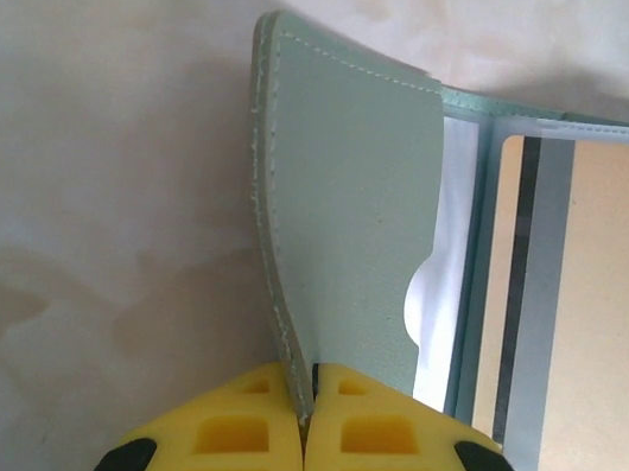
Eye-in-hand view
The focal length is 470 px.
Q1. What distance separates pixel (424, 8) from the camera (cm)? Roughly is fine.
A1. 11 centimetres

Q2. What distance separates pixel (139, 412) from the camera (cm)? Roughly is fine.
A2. 9 centimetres

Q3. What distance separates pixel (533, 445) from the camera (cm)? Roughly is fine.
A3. 12 centimetres

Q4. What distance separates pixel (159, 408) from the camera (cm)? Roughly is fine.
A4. 9 centimetres

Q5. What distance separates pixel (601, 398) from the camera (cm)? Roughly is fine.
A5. 12 centimetres

